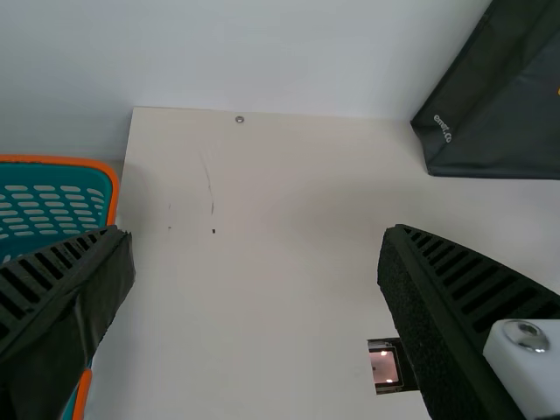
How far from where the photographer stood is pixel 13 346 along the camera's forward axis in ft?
0.214

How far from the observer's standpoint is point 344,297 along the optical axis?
1.460ft

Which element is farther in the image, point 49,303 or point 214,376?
point 214,376

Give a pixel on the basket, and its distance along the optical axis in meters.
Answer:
(52, 159), 0.426 meters

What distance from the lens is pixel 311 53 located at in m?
0.499

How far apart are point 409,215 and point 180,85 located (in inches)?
16.02

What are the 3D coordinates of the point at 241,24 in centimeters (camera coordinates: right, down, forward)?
(-5.1, -23.9, 45.1)

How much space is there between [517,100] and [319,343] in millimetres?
414

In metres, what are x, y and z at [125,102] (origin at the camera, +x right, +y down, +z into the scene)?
(-0.245, -0.162, 0.538)

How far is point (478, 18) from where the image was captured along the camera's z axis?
47.8cm

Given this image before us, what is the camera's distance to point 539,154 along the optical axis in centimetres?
56.3

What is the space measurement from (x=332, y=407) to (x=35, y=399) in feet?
1.236

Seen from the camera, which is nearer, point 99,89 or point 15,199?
point 15,199

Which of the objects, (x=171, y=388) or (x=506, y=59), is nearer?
(x=171, y=388)

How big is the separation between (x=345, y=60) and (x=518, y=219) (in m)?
0.387

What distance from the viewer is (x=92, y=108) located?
0.542 meters

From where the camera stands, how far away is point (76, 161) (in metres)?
0.429

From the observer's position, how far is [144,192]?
474 millimetres
